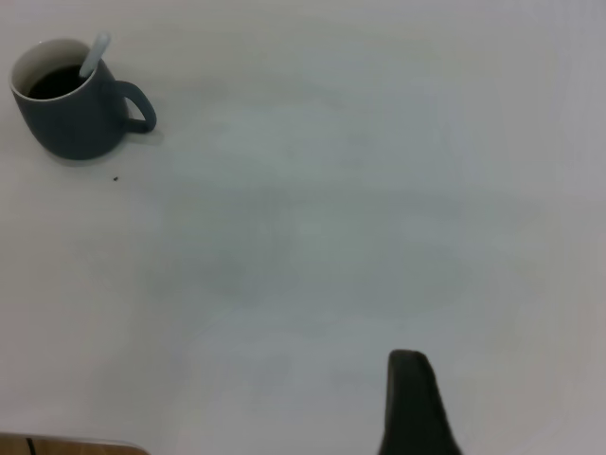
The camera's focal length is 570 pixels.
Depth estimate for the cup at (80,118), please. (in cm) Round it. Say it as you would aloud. Fifty-four centimetres
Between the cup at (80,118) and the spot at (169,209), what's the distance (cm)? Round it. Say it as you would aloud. Twelve centimetres
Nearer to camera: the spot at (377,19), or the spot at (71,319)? The spot at (71,319)
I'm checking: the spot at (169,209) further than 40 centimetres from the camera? Yes
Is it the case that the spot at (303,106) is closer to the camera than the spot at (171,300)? No
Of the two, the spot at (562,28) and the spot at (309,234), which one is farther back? The spot at (562,28)
